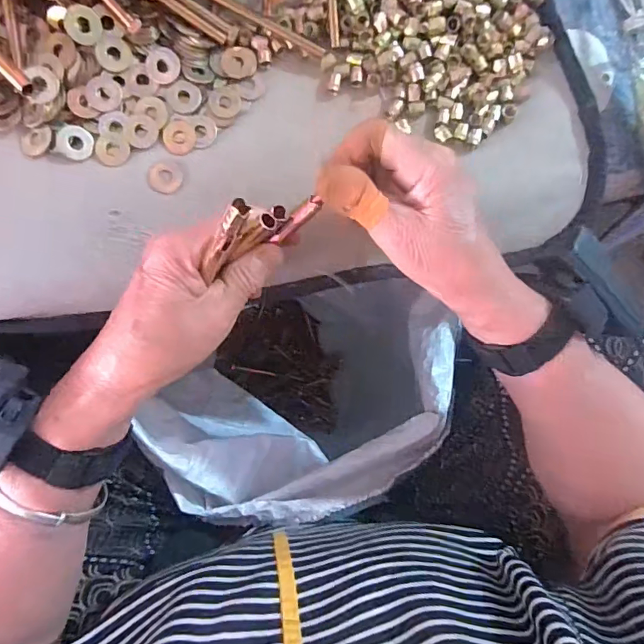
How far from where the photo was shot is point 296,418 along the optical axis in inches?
31.20

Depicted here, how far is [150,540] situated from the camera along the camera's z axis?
381 mm

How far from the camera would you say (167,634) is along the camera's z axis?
0.827ft

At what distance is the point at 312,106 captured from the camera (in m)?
0.34

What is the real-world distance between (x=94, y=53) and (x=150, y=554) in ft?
1.17

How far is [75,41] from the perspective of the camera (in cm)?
30.2

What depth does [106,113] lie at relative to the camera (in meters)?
0.31

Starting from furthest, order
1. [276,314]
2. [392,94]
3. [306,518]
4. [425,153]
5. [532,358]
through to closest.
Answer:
1. [276,314]
2. [306,518]
3. [392,94]
4. [532,358]
5. [425,153]

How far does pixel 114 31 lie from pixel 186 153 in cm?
8.5

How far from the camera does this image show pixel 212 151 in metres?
0.32

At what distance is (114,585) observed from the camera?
13.88 inches

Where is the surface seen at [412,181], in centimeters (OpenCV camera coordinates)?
(4.7, -7.3, 25.1)

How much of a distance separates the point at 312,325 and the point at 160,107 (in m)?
0.48

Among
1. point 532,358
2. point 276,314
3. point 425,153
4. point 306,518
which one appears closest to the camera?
point 425,153

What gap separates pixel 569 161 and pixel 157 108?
0.28 m

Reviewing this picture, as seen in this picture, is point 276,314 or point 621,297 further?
point 276,314

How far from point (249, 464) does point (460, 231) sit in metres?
0.27

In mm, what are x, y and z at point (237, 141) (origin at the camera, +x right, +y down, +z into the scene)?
(-57, -122, 325)

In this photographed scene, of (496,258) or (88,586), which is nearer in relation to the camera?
(496,258)

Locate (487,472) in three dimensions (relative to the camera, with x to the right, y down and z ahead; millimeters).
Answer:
(134, 123, 392)

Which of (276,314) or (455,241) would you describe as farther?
(276,314)

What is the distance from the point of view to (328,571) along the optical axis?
290mm

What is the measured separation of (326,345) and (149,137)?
19.59 inches
